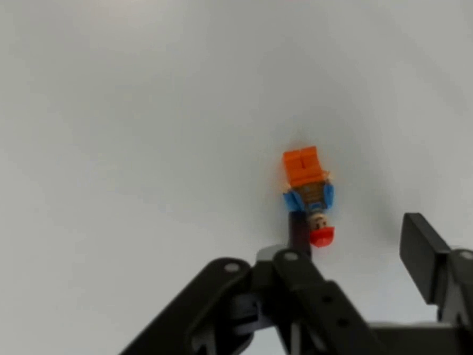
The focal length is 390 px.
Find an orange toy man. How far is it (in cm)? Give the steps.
Pixel: (309, 192)
Edges: (283, 197), (333, 196)
Size in the image = sqrt((333 - 283)**2 + (197 - 196)**2) = 50 px
Real size ~ 2.2 cm
Distance = focal length * real size / size in the image = 390 * 2.2 / 50 = 17.2 cm
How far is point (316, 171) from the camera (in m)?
0.17
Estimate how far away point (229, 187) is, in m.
0.18
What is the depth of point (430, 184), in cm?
18.5
